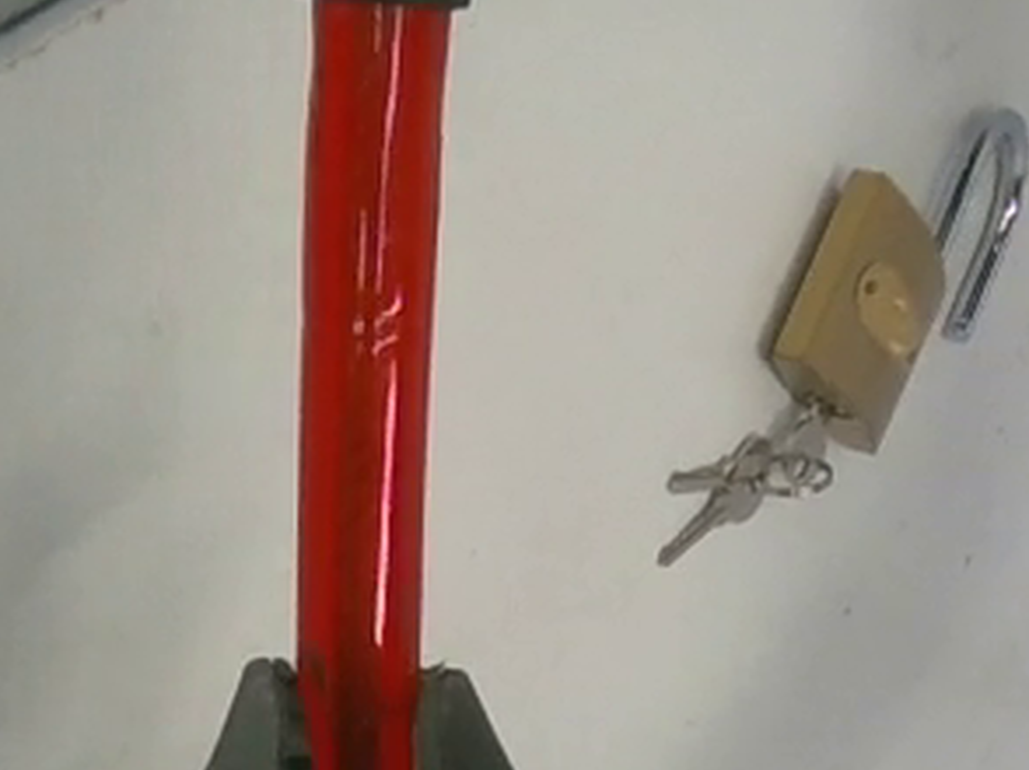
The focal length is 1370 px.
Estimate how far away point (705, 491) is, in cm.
33.4
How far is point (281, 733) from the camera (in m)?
0.120
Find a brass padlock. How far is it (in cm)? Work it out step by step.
Pixel: (866, 299)
Edge pixels: (819, 410), (910, 205)
Apparent size = √((910 − 819)² + (410 − 205)²) = 224 px
True size ≈ 5.4 cm
Depth = focal length × true size / apparent size = 1370 × 5.4 / 224 = 33.0 cm
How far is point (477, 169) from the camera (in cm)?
24.1
